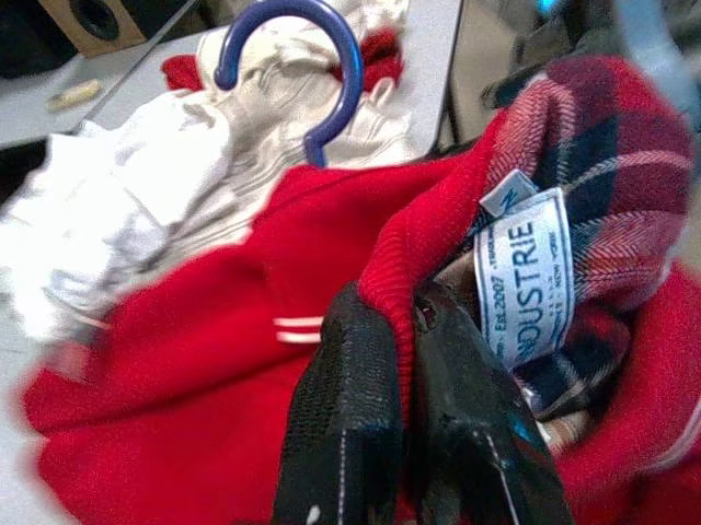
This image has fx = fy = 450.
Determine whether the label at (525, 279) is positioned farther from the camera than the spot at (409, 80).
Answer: no
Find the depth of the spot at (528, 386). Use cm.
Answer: roughly 9.3 cm
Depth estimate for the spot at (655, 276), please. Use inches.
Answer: roughly 3.6 in
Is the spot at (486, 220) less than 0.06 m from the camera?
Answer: no
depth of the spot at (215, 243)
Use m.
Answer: roughly 0.432 m
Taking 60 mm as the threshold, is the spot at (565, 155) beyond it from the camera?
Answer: yes
